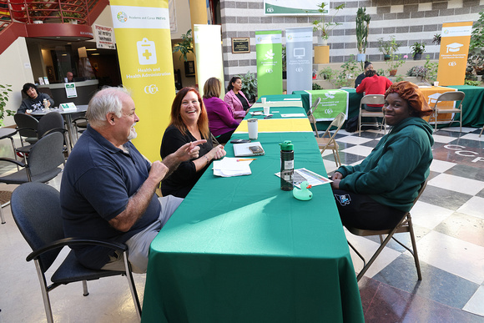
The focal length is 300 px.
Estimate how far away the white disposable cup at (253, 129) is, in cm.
247.1
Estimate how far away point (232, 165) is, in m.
1.836
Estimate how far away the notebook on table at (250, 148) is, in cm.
217.1
